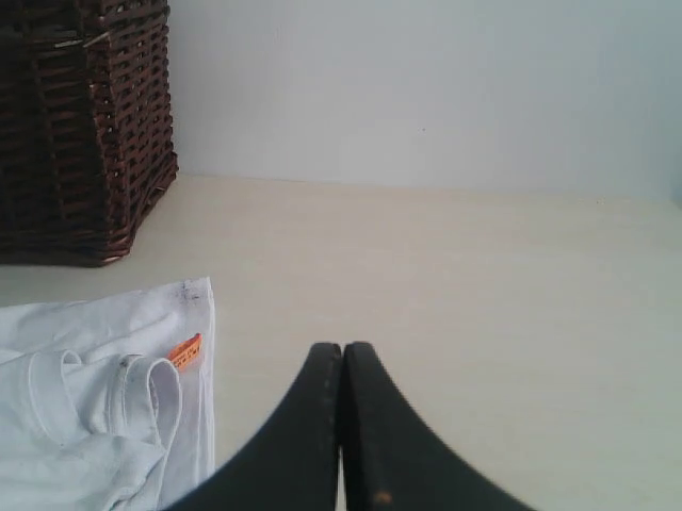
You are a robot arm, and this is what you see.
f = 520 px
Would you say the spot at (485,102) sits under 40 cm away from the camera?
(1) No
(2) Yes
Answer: (1)
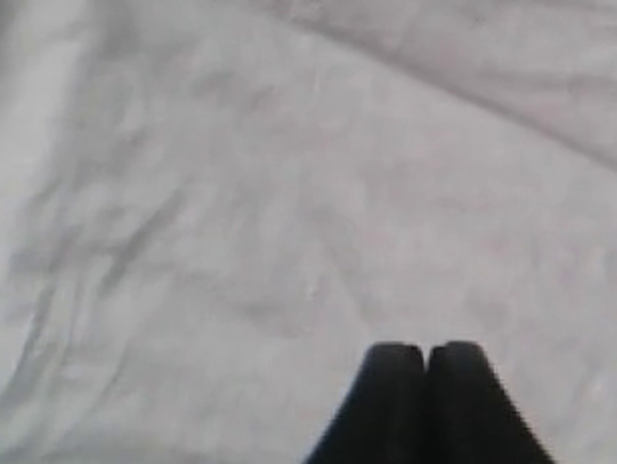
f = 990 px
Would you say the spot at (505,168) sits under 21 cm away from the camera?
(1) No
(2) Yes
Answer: (1)
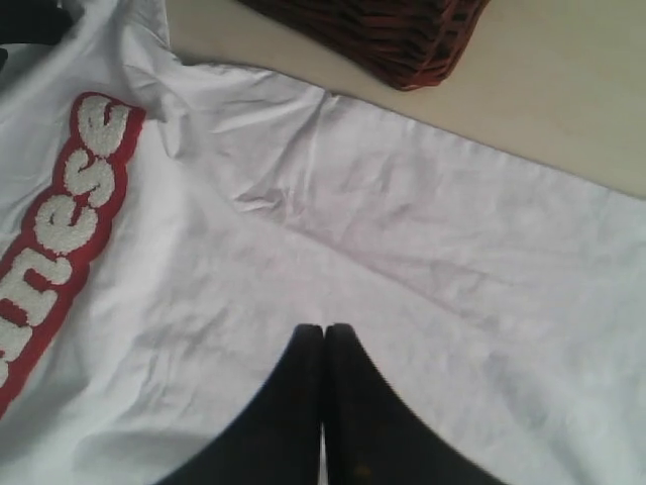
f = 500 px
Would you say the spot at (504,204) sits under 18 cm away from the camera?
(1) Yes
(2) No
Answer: (2)
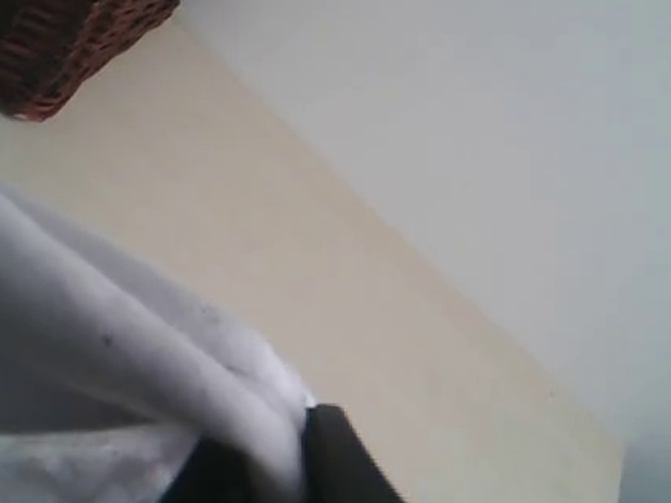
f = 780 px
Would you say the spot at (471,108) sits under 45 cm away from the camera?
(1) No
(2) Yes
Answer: (1)
